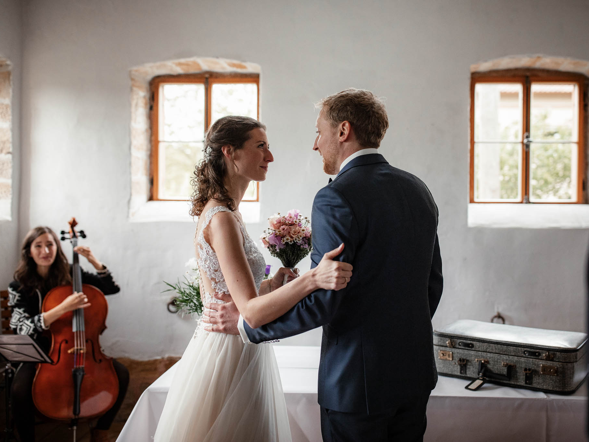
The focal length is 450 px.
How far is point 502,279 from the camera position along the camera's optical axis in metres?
3.44

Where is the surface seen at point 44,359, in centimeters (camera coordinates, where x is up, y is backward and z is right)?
(-77, -255, -138)

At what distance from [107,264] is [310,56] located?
231 centimetres

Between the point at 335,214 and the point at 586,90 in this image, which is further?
the point at 586,90

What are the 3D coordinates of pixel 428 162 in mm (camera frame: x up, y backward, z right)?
(455, -3455, 1037)

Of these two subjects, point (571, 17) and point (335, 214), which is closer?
point (335, 214)

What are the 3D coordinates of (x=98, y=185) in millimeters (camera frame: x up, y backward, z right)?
(290, -3705, -1587)

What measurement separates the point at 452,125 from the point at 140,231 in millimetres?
2596

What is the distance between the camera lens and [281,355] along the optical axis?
110 inches

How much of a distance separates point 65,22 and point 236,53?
4.64ft

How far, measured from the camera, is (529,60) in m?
3.49

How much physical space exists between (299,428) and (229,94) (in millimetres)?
2807

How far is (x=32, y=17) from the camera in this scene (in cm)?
370

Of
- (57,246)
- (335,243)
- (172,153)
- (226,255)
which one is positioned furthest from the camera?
(172,153)

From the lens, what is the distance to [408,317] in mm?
1485

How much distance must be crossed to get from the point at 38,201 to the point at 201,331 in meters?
2.51

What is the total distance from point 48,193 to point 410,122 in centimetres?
295

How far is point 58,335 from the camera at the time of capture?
294 cm

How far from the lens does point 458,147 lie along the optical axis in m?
3.43

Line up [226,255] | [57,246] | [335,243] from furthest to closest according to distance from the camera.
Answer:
[57,246] > [226,255] > [335,243]

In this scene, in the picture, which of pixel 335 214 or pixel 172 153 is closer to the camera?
pixel 335 214

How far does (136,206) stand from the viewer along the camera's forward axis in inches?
149

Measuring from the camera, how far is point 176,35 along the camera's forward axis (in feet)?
11.9
